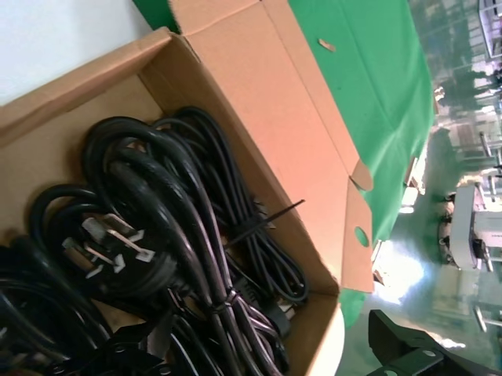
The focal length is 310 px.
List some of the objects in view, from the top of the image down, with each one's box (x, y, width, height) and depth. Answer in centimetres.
1. cardboard box: [0, 0, 373, 375], 23.9 cm
2. black power cable: [28, 107, 280, 269], 14.8 cm
3. black cable tie: [224, 199, 81, 50], 22.5 cm
4. black cable tie: [211, 287, 30, 27], 16.8 cm

